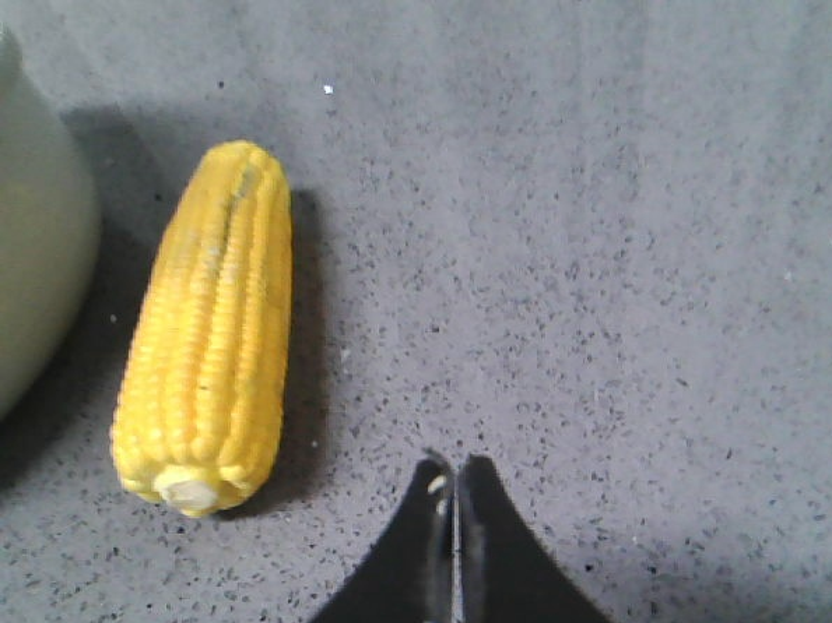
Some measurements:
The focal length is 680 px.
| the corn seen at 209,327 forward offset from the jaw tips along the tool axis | 101 millimeters |
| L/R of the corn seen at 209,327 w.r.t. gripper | left |
